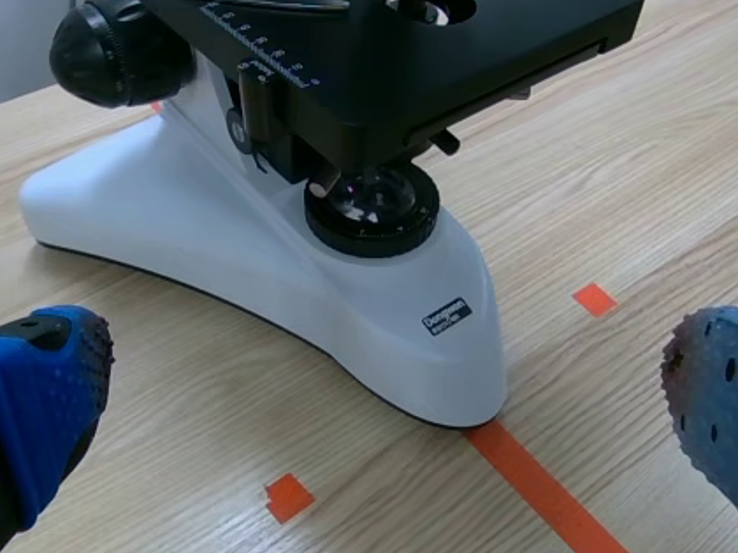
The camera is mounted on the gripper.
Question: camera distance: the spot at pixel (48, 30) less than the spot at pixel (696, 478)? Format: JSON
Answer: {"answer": false}

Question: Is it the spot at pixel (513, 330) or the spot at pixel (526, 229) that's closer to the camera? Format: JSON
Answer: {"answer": "spot at pixel (513, 330)"}

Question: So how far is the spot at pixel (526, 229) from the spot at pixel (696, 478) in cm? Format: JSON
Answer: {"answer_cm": 18.5}

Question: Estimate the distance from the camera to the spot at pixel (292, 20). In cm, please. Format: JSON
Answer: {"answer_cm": 24.5}

